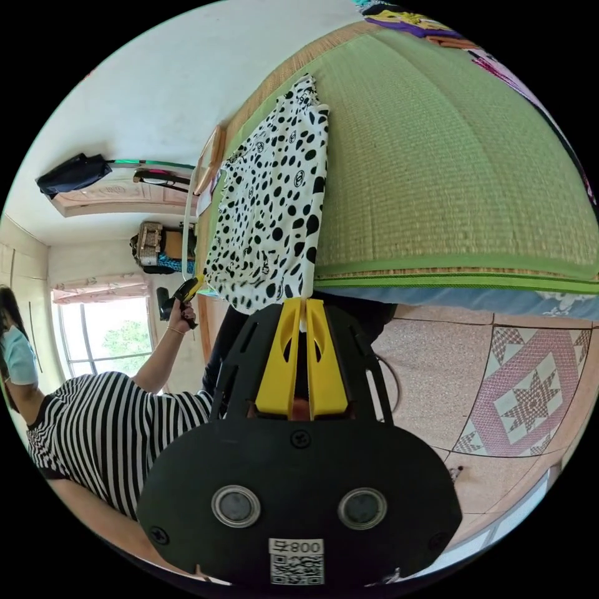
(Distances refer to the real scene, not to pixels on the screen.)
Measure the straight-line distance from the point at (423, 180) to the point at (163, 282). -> ~335.8 cm
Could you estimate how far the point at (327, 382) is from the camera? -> ~6.8 cm
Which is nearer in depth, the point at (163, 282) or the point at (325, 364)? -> the point at (325, 364)
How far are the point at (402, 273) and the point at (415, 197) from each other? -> ~9.6 cm
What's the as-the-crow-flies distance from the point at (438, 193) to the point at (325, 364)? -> ~21.9 cm
